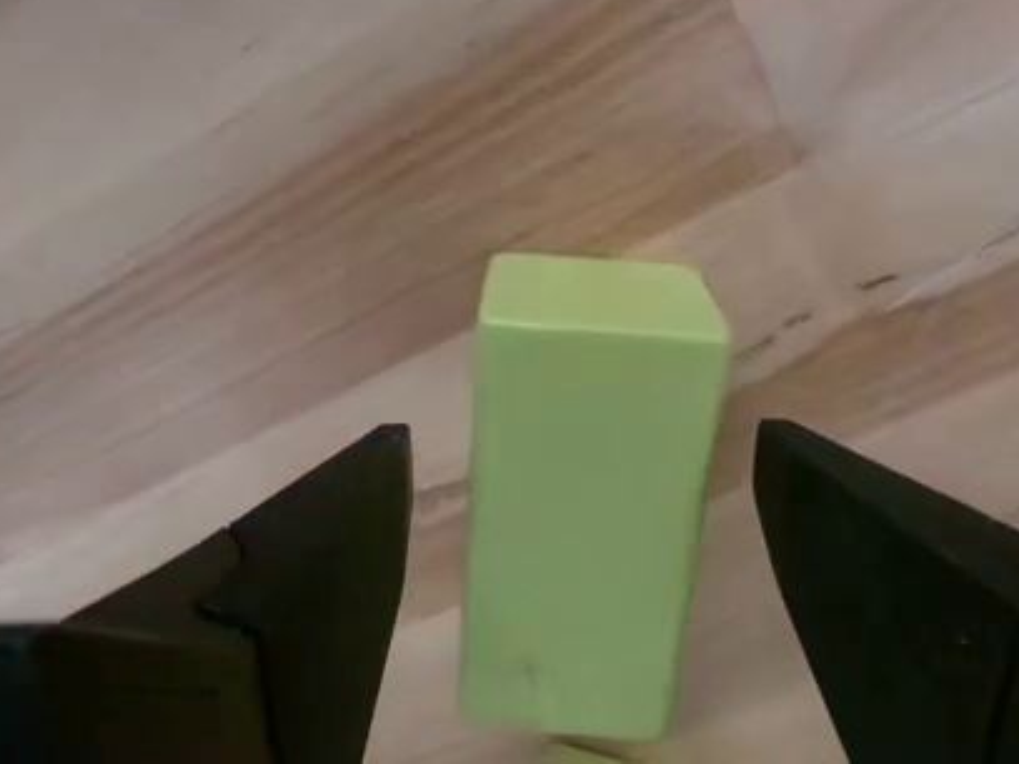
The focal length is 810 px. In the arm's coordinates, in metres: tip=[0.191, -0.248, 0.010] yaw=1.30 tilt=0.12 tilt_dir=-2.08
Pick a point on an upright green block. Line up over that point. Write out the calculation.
Upright green block: at (594, 492)
Spot straight below the gripper: (595, 453)
Error right in the picture ≈ 0.000 m
Error up in the picture ≈ 0.000 m
Picture right, in the arm's axes = (cos(yaw), sin(yaw)) = (cos(1.30), sin(1.30)) = (0.267, 0.964)
Picture up, in the arm's axes = (-sin(yaw), cos(yaw)) = (-0.964, 0.267)
Move = error right × picture right + error up × picture up = 0.000 × (0.267, 0.964) + 0.000 × (-0.964, 0.267) = (0.000, 0.000) m
Target = tip + move = (0.191, -0.248) + (0.000, 0.000) = (0.191, -0.248) m
Distance to move = √(0.000² + 0.000²) = 0.000 m
Already lined up (within 0.02 m)? 0.000 < 0.02, so yes
